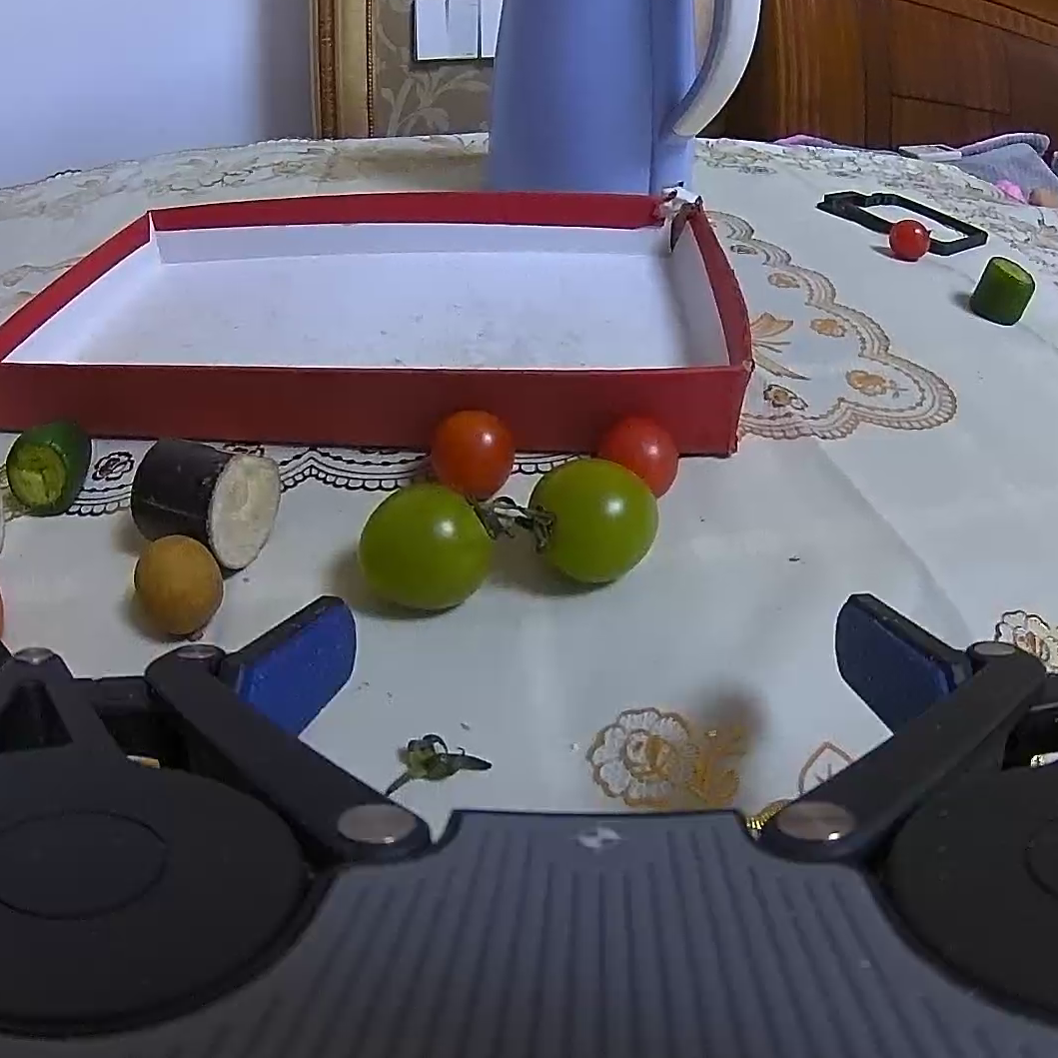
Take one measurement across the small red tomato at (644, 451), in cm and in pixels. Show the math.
Physical span ≈ 2.5 cm
Edges: (611, 428), (675, 473)
Apparent span = sqrt((675 - 611)^2 + (473 - 428)^2) = 78 px
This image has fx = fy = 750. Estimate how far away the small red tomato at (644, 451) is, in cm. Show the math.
Depth = focal length * physical span / apparent span = 750 * 2.5 / 78 = 24.0 cm
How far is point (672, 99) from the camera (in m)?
0.45
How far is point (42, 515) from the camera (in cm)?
20.6
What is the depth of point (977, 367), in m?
0.34
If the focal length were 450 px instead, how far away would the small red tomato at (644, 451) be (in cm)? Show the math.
Depth = focal length * physical span / apparent span = 450 * 2.5 / 78 = 14.4 cm
